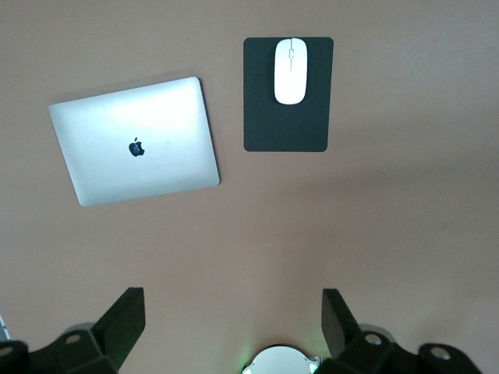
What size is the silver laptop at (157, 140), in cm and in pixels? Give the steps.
Actual size ≈ 30.7 cm
Endpoints: (65, 158), (209, 130)
Size in pixels = √((209 − 65)² + (158 − 130)²) = 147 px
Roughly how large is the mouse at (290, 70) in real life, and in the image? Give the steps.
Actual size ≈ 11.3 cm
Endpoints: (290, 38), (290, 104)
Size in pixels = 104 − 38 = 66 px
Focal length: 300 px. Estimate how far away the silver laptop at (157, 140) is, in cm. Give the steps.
Depth = focal length × actual size / size in pixels = 300 × 30.7 / 147 = 62.7 cm
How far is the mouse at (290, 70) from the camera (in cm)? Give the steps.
Depth = focal length × actual size / size in pixels = 300 × 11.3 / 66 = 51.4 cm
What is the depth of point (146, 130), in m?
0.593
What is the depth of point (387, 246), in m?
0.648
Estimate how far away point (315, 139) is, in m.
0.595
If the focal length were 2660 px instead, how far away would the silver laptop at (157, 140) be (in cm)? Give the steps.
Depth = focal length × actual size / size in pixels = 2660 × 30.7 / 147 = 555.5 cm
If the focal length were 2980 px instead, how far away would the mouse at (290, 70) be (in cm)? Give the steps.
Depth = focal length × actual size / size in pixels = 2980 × 11.3 / 66 = 510.2 cm
